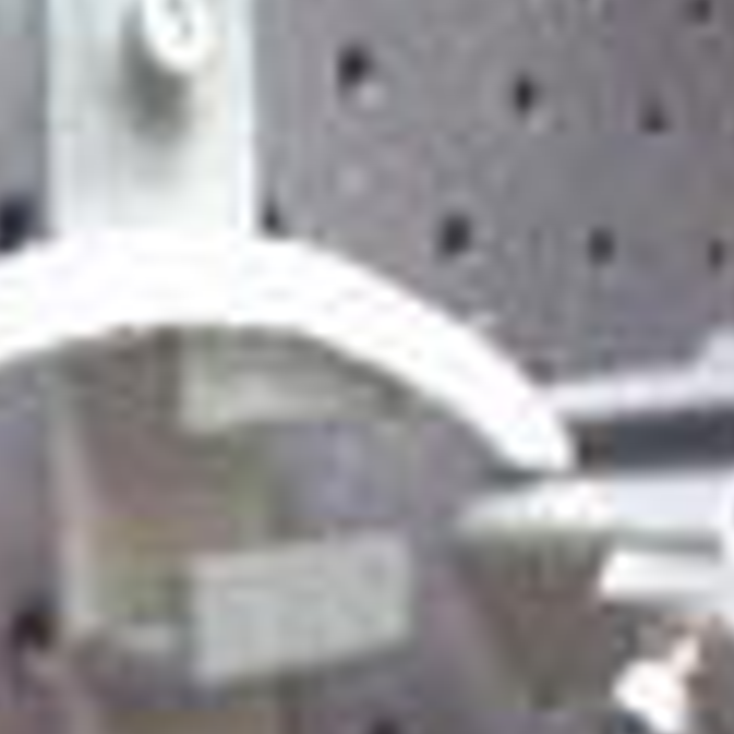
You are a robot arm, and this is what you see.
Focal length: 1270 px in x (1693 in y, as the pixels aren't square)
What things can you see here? I can see a grey pegboard, a glossy white curved strip, pale brackets or holders, and some pale metal-looking parts on the right.
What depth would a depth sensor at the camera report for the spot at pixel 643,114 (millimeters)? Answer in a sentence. It's about 220 millimeters away.
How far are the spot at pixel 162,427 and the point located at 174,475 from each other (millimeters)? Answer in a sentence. That's roughly 5 millimeters.
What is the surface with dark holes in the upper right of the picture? It looks like a grey pegboard.
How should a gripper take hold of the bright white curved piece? Grip it gently across its band and pull slowly, checking first whether it is attached to anything.
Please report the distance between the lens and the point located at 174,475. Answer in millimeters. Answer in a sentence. That's 147 millimeters.
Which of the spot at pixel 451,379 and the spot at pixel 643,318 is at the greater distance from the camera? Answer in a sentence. The spot at pixel 643,318 is the more distant one.
